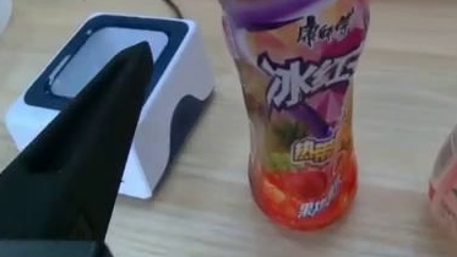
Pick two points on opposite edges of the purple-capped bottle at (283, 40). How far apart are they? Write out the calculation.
Real size ≈ 5.3 cm
Edge pixels: (227, 40), (364, 40)
Size in pixels = 364 − 227 = 137 px
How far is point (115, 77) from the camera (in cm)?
10.1
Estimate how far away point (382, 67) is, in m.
0.343
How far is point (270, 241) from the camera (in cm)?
23.6
